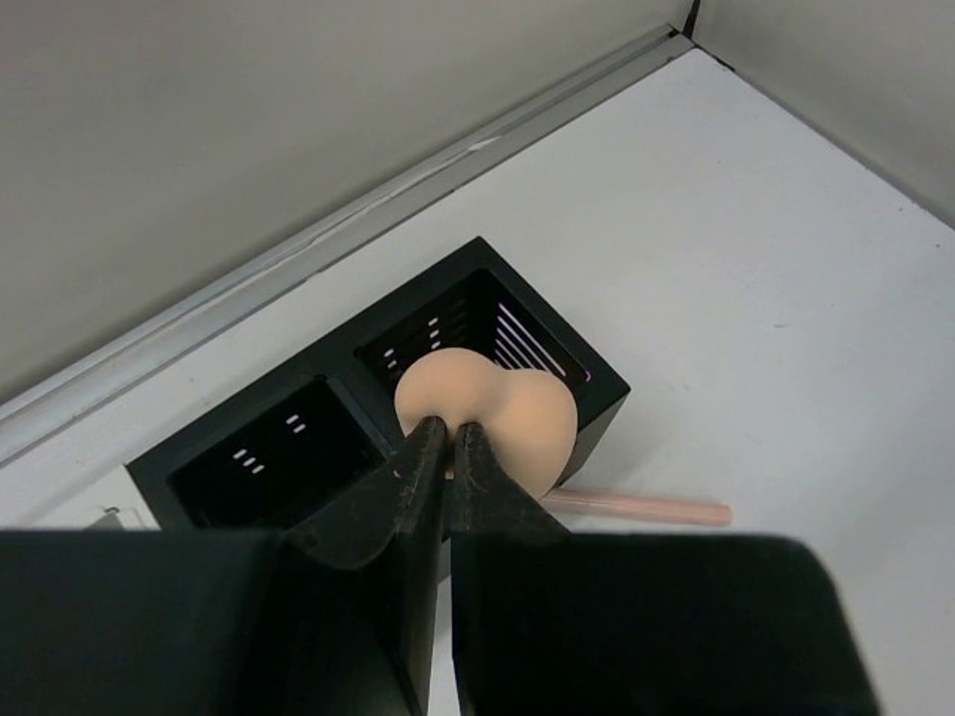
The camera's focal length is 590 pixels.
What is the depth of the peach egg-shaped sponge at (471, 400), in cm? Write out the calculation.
True size ≈ 4.9 cm
Opposite edges: (408, 369), (572, 449)
Apparent size = √((572 − 408)² + (449 − 369)²) = 182 px
Depth = focal length × true size ÷ apparent size = 590 × 4.9 ÷ 182 = 15.9 cm
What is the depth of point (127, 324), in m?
0.425
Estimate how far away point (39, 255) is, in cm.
34.3
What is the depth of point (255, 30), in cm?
32.8
